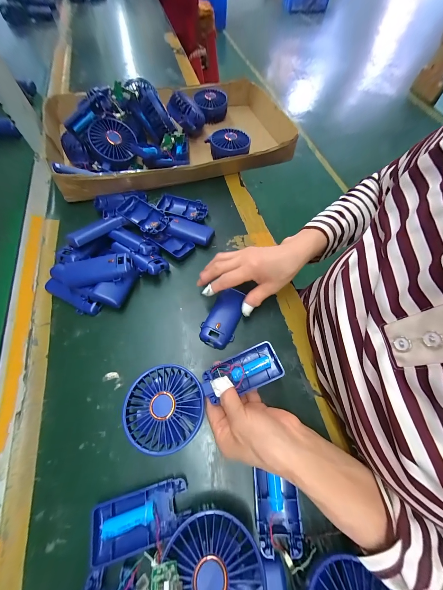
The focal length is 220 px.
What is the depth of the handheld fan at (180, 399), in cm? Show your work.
Opposite edges: (129, 441), (267, 342)
True size: about 19.7 cm
Size in pixels = sqrt((267 - 129)^2 + (441 - 342)^2) = 170 px
Depth = focal length * true size / size in pixels = 220 * 19.7 / 170 = 25.5 cm
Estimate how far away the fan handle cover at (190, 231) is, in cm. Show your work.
Opposite edges: (167, 224), (213, 238)
True size: about 8.5 cm
Size in pixels = sqrt((213 - 167)^2 + (238 - 224)^2) = 48 px
Depth = focal length * true size / size in pixels = 220 * 8.5 / 48 = 39.0 cm
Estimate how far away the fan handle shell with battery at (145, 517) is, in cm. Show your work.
Opposite edges: (90, 548), (187, 512)
True size: about 10.4 cm
Size in pixels = sqrt((187 - 90)^2 + (548 - 512)^2) = 103 px
Depth = focal length * true size / size in pixels = 220 * 10.4 / 103 = 22.2 cm
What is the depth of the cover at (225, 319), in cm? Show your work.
Opposite edges: (233, 288), (211, 347)
True size: about 9.2 cm
Size in pixels = sqrt((233 - 211)^2 + (347 - 288)^2) = 63 px
Depth = focal length * true size / size in pixels = 220 * 9.2 / 63 = 32.1 cm
